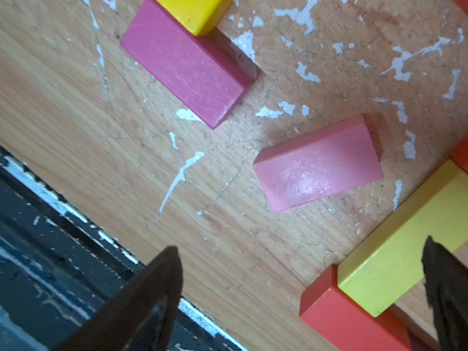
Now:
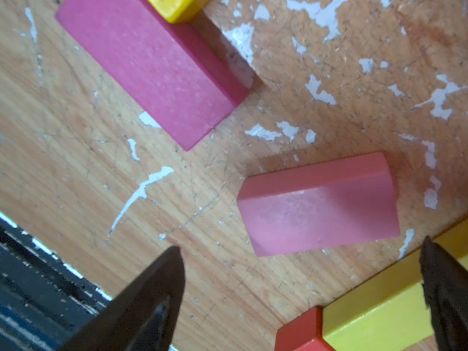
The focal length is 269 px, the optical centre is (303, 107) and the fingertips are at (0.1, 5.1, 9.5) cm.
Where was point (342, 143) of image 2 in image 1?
[330, 112]
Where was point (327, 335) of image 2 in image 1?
[341, 283]
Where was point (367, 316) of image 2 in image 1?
[372, 258]
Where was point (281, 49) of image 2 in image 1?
[275, 46]
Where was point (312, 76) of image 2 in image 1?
[300, 62]
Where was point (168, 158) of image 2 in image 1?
[199, 144]
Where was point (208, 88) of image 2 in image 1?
[224, 77]
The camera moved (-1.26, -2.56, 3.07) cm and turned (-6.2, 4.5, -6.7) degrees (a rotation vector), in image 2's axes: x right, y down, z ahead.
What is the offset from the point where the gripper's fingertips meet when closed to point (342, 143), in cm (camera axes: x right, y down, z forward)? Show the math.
Match in image 1: (330, 112)
Lens distortion: small
Corrected for the turn = (330, 112) rotated by (6.2, -4.5, 6.7) degrees = (310, 85)
Shift in y = 85 - 143 = -58 px
Pixels from centre = 85 - 107 = -22 px
Depth = (focal length · move down - pixels from centre · move ahead) / shift = (269 · (-2.56) - (-22) · 3.07) / (-58) = (-688.64 - (-67.54)) / (-58) = -621.1 / (-58) = 10.7 cm
Right of the camera = (x - centre x) · depth / focal length = (342 - 303) · 10.7 / 269 = 1.6 cm
Down from the camera = (y - centre y) · depth / focal length = (143 - 107) · 10.7 / 269 = 1.4 cm
Offset = (right, down, depth) - fingertips = (1.6, 1.4, 10.7) - (0.1, 5.1, 9.5) = (1.5, -3.7, 1.2) cm
Between the fingers? no
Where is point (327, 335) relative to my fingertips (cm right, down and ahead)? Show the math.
Match in image 1: (341, 283)
Lens distortion: small
Corrected for the turn = (341, 283) rotated by (6.2, -4.5, 6.7) degrees = (300, 245)
Shift in y = 245 - 335 = -90 px
Pixels from centre = 245 - 107 = 138 px
Depth = (focal length · move down - pixels from centre · move ahead) / shift = (269 · (-2.56) - 138 · 3.07) / (-90) = (-688.64 - 423.66) / (-90) = -1112.3 / (-90) = 12.4 cm
Right of the camera ≈ 1.1 cm
Down from the camera ≈ 9.8 cm
Offset = (right, down, depth) - fingertips = (1.1, 9.8, 12.4) - (0.1, 5.1, 9.5) = (1.0, 4.7, 2.9) cm
Between the fingers? no
